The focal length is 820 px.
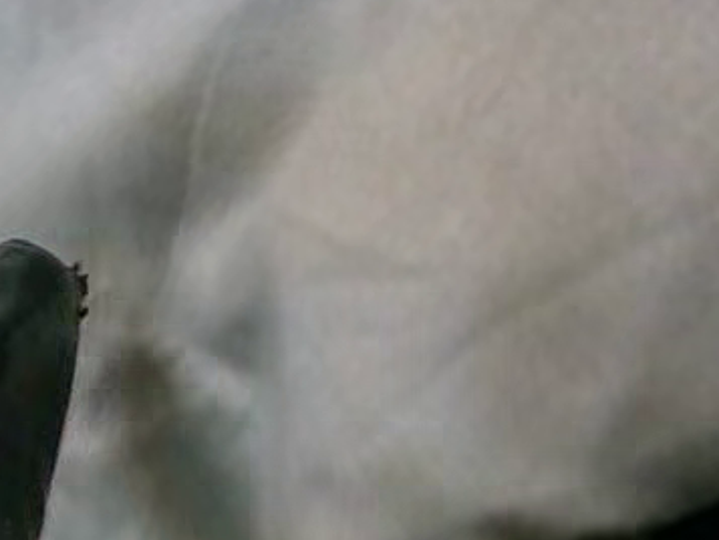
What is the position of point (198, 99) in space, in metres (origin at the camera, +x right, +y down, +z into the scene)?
(-0.017, -0.018, 0.084)

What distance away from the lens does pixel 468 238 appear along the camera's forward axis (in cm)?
6.2

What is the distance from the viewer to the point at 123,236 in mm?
100

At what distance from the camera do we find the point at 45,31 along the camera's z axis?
0.098m

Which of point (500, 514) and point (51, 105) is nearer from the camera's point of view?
point (500, 514)

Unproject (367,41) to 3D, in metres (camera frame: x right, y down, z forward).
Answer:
(0.001, -0.020, 0.070)

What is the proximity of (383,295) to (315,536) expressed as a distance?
2.5cm

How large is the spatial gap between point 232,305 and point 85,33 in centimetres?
3.8

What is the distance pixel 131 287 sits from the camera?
10.3 centimetres

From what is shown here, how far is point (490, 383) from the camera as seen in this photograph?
0.061m

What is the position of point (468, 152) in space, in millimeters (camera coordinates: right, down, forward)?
(8, -9, 63)

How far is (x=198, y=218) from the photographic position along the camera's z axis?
0.092 metres

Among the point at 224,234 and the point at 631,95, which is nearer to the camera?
the point at 631,95

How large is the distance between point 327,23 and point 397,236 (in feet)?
0.071

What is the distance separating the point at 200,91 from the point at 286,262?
0.022 m

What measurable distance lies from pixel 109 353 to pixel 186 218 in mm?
27

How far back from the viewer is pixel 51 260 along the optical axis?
0.087 m

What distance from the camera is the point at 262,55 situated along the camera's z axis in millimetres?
77

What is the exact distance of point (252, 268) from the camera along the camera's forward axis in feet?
0.272

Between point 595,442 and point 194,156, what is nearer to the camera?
point 595,442
